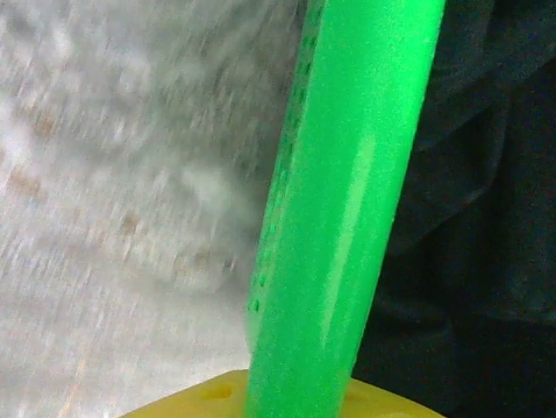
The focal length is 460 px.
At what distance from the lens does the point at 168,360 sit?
16.6 centimetres

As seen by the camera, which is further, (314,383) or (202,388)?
(202,388)

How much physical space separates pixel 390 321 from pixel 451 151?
0.057 m

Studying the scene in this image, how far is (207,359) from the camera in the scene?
172 millimetres

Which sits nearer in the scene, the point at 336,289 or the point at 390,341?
the point at 336,289

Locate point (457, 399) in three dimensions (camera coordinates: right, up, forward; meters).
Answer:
(0.062, -0.066, 0.155)

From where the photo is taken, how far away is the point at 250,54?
0.526 feet

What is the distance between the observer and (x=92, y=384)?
156mm

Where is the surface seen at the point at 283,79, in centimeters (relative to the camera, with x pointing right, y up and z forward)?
(0.2, 4.6, 16.6)

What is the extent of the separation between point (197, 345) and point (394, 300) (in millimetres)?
75

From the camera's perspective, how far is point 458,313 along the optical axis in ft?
0.499

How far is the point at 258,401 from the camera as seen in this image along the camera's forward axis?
0.195 ft

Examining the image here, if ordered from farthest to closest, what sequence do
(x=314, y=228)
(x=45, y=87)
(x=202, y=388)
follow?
(x=45, y=87), (x=202, y=388), (x=314, y=228)

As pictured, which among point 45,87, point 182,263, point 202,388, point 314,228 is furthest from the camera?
point 182,263

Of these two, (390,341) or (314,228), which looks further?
(390,341)

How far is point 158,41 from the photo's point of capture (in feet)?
0.486

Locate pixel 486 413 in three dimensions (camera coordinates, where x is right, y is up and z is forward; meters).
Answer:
(0.072, -0.071, 0.155)

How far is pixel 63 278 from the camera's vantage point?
148 mm

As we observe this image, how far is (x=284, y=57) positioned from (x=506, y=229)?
0.094 m

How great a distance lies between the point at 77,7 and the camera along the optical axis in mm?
138

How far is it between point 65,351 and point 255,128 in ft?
0.331

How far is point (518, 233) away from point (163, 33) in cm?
12.8

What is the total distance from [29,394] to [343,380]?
0.441 ft
